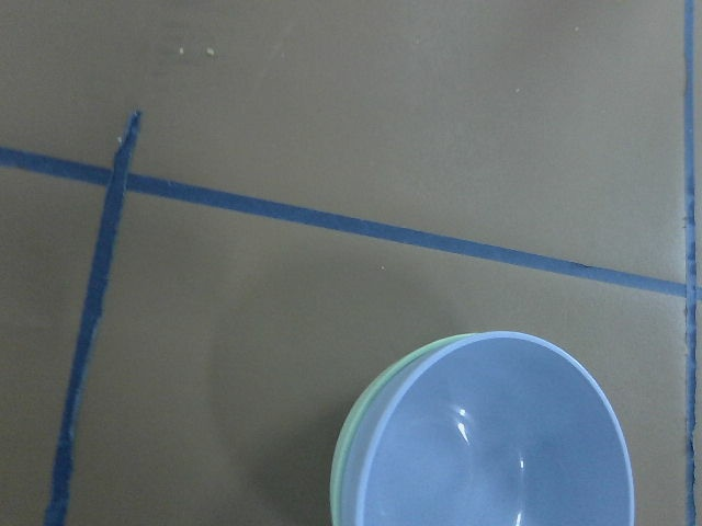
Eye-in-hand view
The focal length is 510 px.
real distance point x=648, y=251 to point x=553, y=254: 81 mm.
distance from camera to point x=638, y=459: 344 mm.
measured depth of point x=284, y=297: 286 mm.
